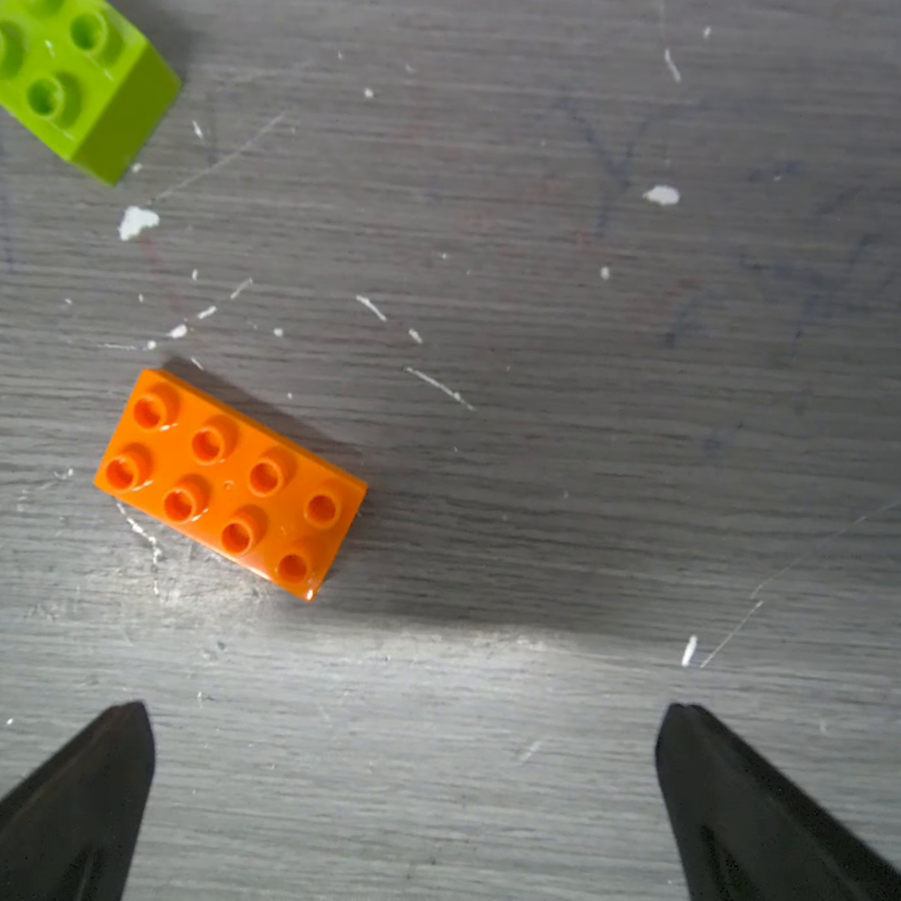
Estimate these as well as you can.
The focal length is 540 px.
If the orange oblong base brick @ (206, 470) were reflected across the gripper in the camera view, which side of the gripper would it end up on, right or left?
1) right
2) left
1
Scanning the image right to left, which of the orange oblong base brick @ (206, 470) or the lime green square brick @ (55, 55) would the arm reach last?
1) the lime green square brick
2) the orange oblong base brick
1
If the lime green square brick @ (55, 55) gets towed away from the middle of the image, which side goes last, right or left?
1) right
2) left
1
